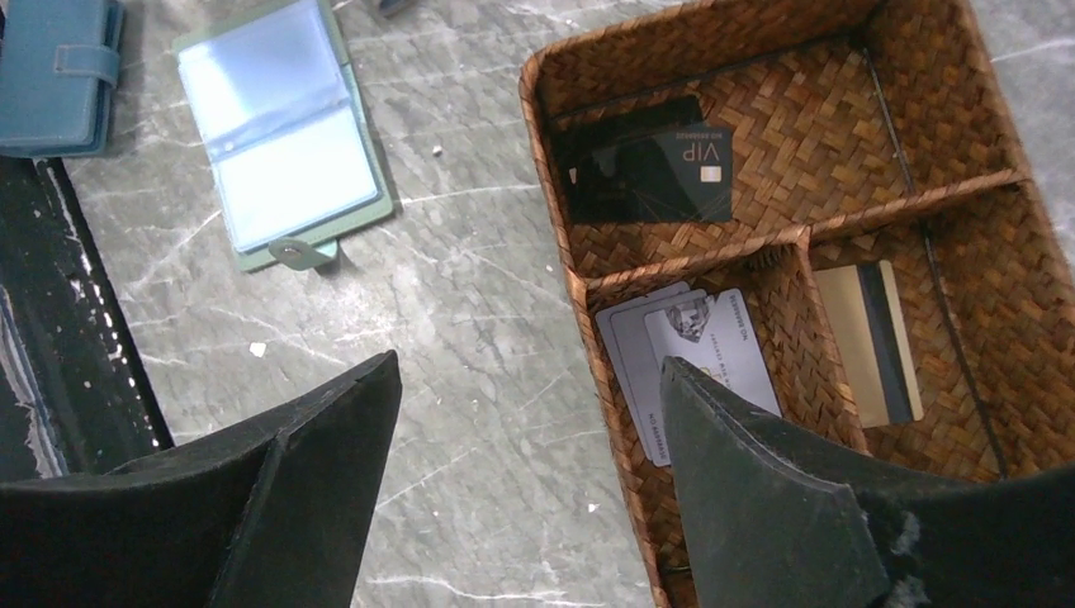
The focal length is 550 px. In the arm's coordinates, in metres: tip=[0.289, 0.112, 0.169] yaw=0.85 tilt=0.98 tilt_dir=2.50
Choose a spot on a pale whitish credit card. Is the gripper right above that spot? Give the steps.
Pale whitish credit card: at (700, 329)
Going straight down, the gripper lands at: (569, 366)
Error right in the picture ≈ 0.071 m
Error up in the picture ≈ 0.020 m
Picture right, in the arm's axes = (cos(yaw), sin(yaw)) = (cos(0.85), sin(0.85)) = (0.660, 0.751)
Picture up, in the arm's axes = (-sin(yaw), cos(yaw)) = (-0.751, 0.660)
Move = error right × picture right + error up × picture up = 0.071 × (0.660, 0.751) + 0.020 × (-0.751, 0.660) = (0.032, 0.067) m
Target = tip + move = (0.289, 0.112) + (0.032, 0.067) = (0.321, 0.179) m
Distance to move = √(0.032² + 0.067²) = 0.074 m
Lined up (within 0.02 m)? 0.074 ≥ 0.02, so no
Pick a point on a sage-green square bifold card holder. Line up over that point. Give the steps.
Sage-green square bifold card holder: at (266, 76)
Going straight down, the gripper lands at: (569, 366)
Error right in the picture ≈ -0.186 m
Error up in the picture ≈ 0.175 m
Picture right, in the arm's axes = (cos(yaw), sin(yaw)) = (cos(0.85), sin(0.85)) = (0.660, 0.751)
Picture up, in the arm's axes = (-sin(yaw), cos(yaw)) = (-0.751, 0.660)
Move = error right × picture right + error up × picture up = -0.186 × (0.660, 0.751) + 0.175 × (-0.751, 0.660) = (-0.254, -0.024) m
Target = tip + move = (0.289, 0.112) + (-0.254, -0.024) = (0.035, 0.088) m
Distance to move = √((-0.254)² + (-0.024)²) = 0.255 m
Already lined up (within 0.02 m)? 0.255 ≥ 0.02, so no
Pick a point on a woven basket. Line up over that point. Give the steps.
Woven basket: at (844, 82)
Going straight down, the gripper lands at: (569, 366)
Error right in the picture ≈ 0.154 m
Error up in the picture ≈ 0.157 m
Picture right, in the arm's axes = (cos(yaw), sin(yaw)) = (cos(0.85), sin(0.85)) = (0.660, 0.751)
Picture up, in the arm's axes = (-sin(yaw), cos(yaw)) = (-0.751, 0.660)
Move = error right × picture right + error up × picture up = 0.154 × (0.660, 0.751) + 0.157 × (-0.751, 0.660) = (-0.016, 0.219) m
Target = tip + move = (0.289, 0.112) + (-0.016, 0.219) = (0.273, 0.331) m
Distance to move = √((-0.016)² + 0.219²) = 0.220 m
Already lined up (within 0.02 m)? 0.220 ≥ 0.02, so no
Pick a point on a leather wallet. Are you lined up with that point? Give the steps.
Leather wallet: at (61, 32)
Going straight down, the gripper lands at: (569, 366)
Error right in the picture ≈ -0.314 m
Error up in the picture ≈ 0.203 m
Picture right, in the arm's axes = (cos(yaw), sin(yaw)) = (cos(0.85), sin(0.85)) = (0.660, 0.751)
Picture up, in the arm's axes = (-sin(yaw), cos(yaw)) = (-0.751, 0.660)
Move = error right × picture right + error up × picture up = -0.314 × (0.660, 0.751) + 0.203 × (-0.751, 0.660) = (-0.360, -0.102) m
Target = tip + move = (0.289, 0.112) + (-0.360, -0.102) = (-0.071, 0.010) m
Distance to move = √((-0.360)² + (-0.102)²) = 0.374 m
Lined up (within 0.02 m)? 0.374 ≥ 0.02, so no
